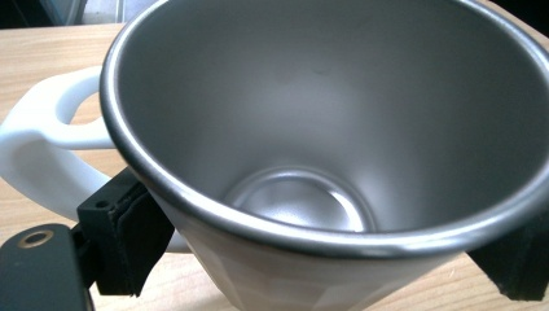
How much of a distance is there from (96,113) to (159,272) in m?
0.174

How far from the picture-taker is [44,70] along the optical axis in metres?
0.308

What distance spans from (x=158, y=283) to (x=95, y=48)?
0.296 meters

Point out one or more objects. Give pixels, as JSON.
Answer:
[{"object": "white handle", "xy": [52, 148]}]

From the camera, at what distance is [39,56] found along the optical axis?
1.054ft

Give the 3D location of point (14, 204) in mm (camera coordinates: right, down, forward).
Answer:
(-197, 37, 211)

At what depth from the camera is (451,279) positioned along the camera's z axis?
0.207 meters

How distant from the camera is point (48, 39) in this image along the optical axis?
342 millimetres

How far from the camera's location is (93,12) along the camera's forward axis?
5.281 ft

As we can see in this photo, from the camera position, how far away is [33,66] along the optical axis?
1.018 feet

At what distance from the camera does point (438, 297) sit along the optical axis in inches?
7.86

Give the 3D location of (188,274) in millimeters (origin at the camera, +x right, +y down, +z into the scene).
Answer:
(-60, 82, 195)

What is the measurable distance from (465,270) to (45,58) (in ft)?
1.527

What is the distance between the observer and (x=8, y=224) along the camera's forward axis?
0.202 metres
